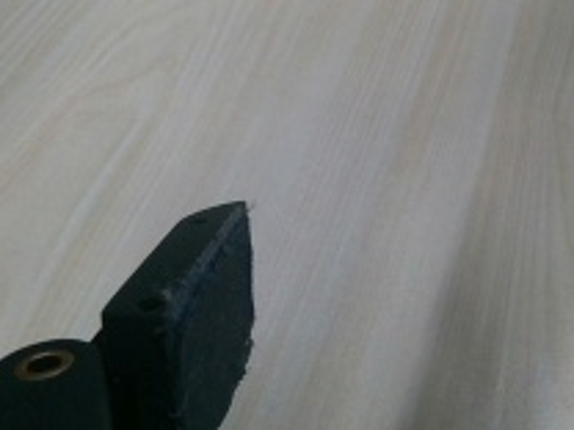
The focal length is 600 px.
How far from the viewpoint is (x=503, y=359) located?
0.16 meters

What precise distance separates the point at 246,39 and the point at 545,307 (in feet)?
0.50

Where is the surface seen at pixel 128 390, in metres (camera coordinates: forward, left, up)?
(0.077, 0.019, -0.021)

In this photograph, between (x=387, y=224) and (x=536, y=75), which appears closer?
(x=387, y=224)

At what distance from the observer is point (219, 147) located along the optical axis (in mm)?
213

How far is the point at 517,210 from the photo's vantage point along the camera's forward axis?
182 millimetres

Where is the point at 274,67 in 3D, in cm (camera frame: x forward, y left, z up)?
(23.0, 0.4, 5.6)

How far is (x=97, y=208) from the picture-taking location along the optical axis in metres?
0.21

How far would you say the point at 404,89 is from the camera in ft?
0.71

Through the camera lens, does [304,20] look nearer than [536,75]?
No

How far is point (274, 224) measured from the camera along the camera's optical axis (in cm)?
19.3

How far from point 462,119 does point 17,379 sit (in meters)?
0.17

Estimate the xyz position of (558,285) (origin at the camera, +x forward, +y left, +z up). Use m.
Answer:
(0.167, -0.080, -0.021)

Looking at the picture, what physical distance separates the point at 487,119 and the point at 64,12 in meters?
0.18

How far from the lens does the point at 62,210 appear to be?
0.686ft

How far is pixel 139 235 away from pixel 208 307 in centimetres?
11.8

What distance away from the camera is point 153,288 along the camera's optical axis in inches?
3.15

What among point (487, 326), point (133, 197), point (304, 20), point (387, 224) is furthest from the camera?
point (304, 20)

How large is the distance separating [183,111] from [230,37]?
0.04 metres

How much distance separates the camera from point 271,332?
0.572ft

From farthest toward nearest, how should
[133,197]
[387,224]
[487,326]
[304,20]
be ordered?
[304,20], [133,197], [387,224], [487,326]

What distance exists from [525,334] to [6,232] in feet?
0.54
